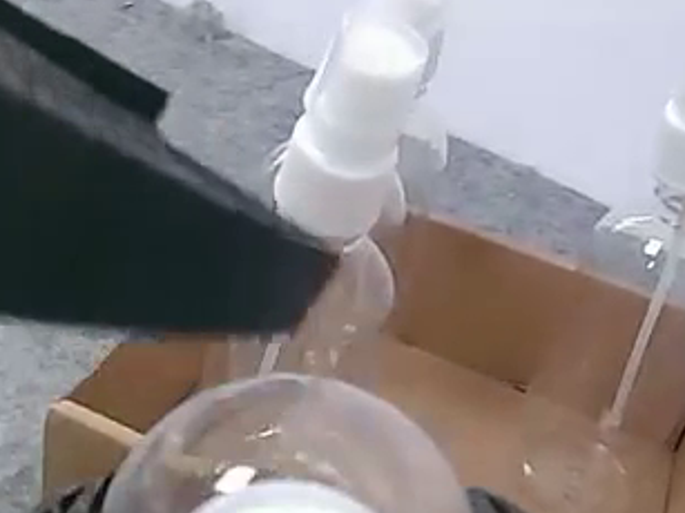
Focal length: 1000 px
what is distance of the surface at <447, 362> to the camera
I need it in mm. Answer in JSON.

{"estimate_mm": 365}

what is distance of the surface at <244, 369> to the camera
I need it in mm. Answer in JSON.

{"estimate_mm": 234}

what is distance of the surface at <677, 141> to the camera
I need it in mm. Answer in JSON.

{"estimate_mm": 251}

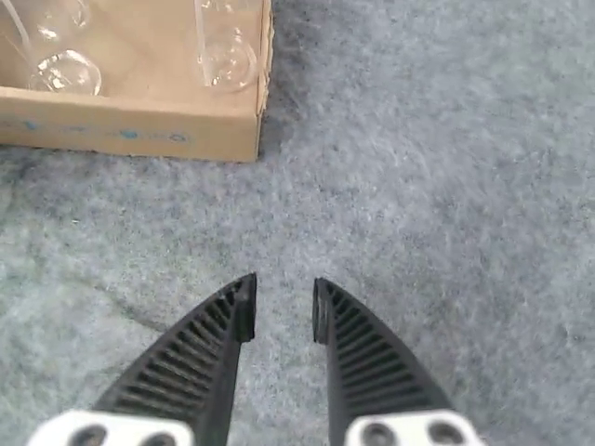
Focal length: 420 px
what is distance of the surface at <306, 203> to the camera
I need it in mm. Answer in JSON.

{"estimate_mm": 238}

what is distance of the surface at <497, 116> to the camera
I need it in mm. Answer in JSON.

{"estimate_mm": 270}

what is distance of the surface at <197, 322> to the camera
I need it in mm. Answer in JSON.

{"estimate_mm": 110}

